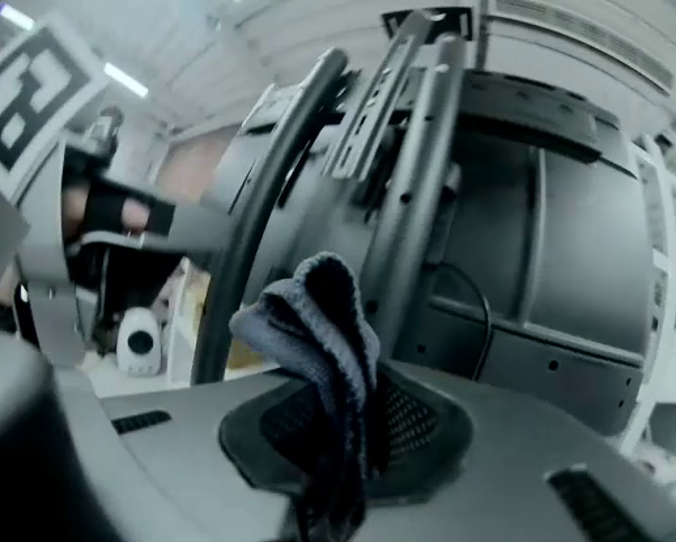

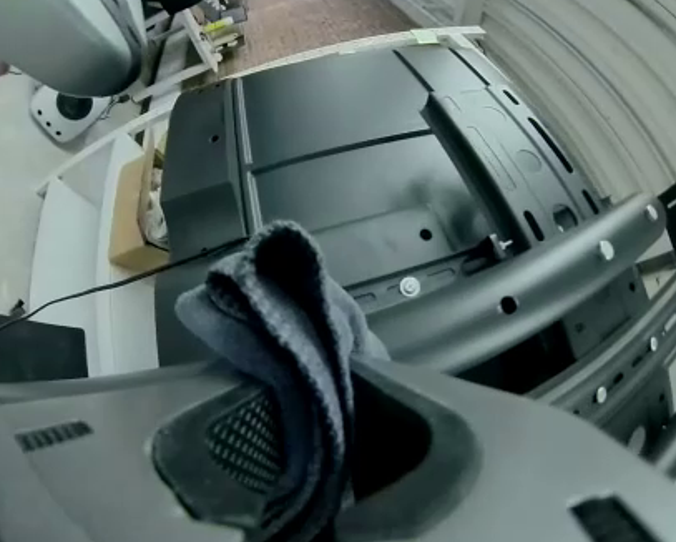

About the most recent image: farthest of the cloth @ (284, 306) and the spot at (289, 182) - The spot at (289, 182).
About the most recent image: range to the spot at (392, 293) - 22.3 centimetres.
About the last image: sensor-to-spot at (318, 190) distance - 29.2 centimetres.
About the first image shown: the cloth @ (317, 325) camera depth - 7.3 centimetres.
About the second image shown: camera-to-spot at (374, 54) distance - 38.8 centimetres.
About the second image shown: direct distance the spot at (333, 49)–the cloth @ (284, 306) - 90.7 centimetres.
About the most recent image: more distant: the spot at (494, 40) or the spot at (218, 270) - The spot at (494, 40).
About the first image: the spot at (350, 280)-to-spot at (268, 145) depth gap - 17.2 centimetres.
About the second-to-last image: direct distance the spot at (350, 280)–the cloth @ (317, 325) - 2.2 centimetres.
